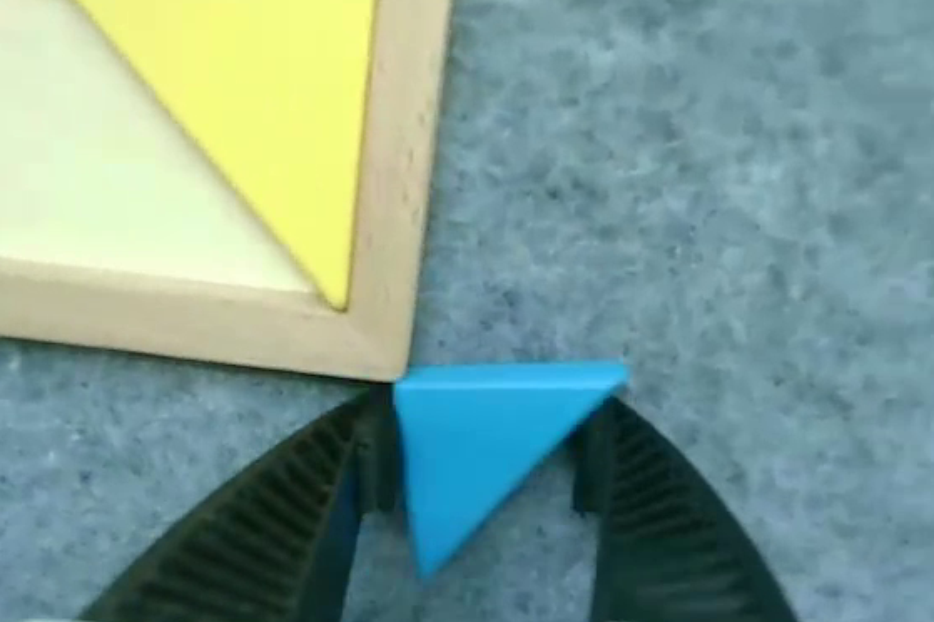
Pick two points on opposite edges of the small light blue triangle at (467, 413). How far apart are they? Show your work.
Physical span ≈ 2.1 cm
Opposite edges: (423, 368), (528, 474)
Span in pixels = √((528 - 423)² + (474 - 368)²) = 149 px
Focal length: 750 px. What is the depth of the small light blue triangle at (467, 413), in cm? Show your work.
Distance = focal length · physical span / span in pixels = 750 · 2.1 / 149 = 10.6 cm
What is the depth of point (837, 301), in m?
0.109
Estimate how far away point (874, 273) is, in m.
0.107
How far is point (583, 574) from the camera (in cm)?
12.6
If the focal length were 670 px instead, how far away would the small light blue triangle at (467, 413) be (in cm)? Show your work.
Distance = focal length · physical span / span in pixels = 670 · 2.1 / 149 = 9.4 cm
